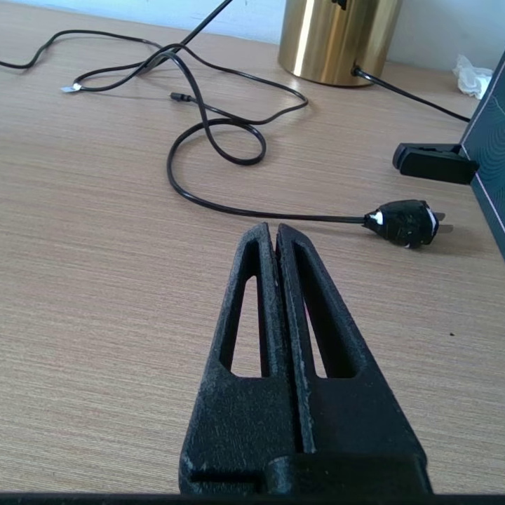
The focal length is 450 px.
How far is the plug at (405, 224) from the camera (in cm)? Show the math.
Real size ≈ 5.1 cm
Edges: (362, 224), (440, 224)
Apparent size = 440 − 362 = 78 px
Depth = focal length × real size ÷ apparent size = 450 × 5.1 ÷ 78 = 29.4 cm
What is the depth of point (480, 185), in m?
0.371
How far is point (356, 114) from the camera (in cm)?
46.9
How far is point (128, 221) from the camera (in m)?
0.298
